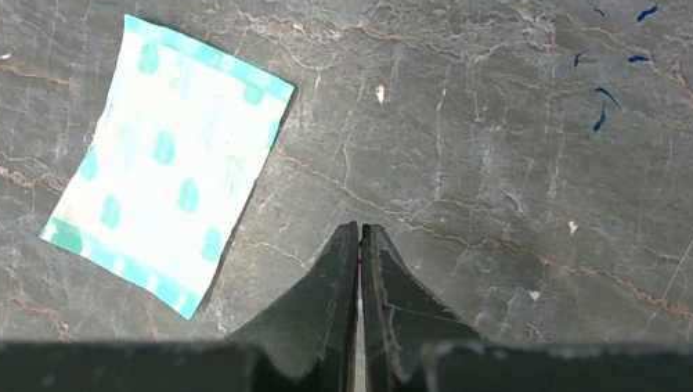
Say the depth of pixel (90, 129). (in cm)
21.7 cm

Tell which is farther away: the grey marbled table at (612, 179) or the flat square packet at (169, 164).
The flat square packet

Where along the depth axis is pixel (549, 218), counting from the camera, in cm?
18.3 cm

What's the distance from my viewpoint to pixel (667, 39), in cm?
17.1 cm

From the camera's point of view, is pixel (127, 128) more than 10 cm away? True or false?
True

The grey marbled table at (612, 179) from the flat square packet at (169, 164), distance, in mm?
146 mm

